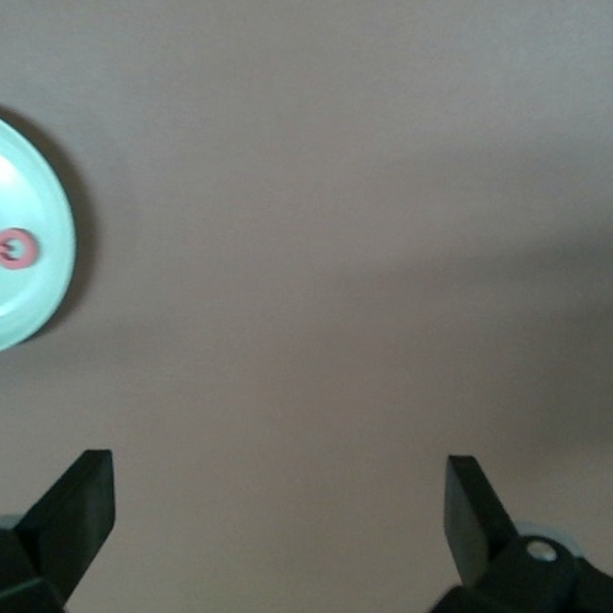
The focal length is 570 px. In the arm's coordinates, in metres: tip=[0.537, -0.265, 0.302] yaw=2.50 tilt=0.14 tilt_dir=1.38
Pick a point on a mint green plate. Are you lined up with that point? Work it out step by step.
Mint green plate: pixel (37, 309)
Where the gripper would land: (281, 268)
Error right in the image ≈ -0.193 m
Error up in the image ≈ -0.023 m
Image right, in the arm's axes = (cos(yaw), sin(yaw)) = (cos(2.50), sin(2.50)) = (-0.801, 0.598)
Image up, in the arm's axes = (-sin(yaw), cos(yaw)) = (-0.598, -0.801)
Move = error right × image right + error up × image up = -0.193 × (-0.801, 0.598) + (-0.023) × (-0.598, -0.801) = (0.168, -0.097) m
Target = tip + move = (0.537, -0.265) + (0.168, -0.097) = (0.705, -0.362) m
Length of the move = √(0.168² + (-0.097)²) = 0.194 m
Lined up (within 0.02 m)? 0.194 ≥ 0.02, so no
